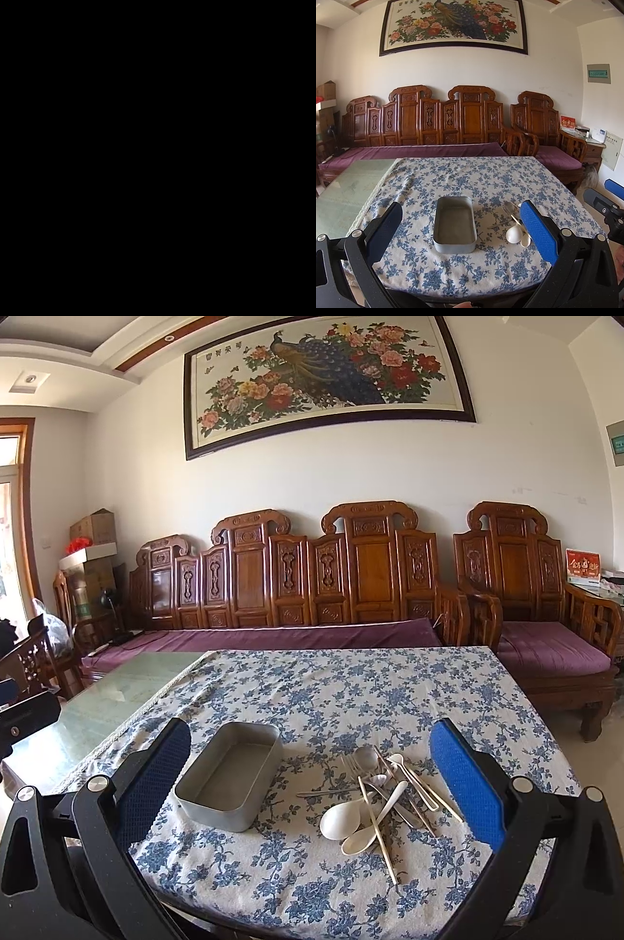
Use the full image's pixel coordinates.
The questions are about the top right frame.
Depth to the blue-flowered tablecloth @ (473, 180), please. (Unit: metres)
0.72 m or so.
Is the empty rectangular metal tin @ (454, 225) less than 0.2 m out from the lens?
nope
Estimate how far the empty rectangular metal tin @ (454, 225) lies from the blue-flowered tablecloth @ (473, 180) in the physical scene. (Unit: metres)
About 0.30 m, straight-line.
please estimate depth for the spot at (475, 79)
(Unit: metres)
Approximately 1.51 m.
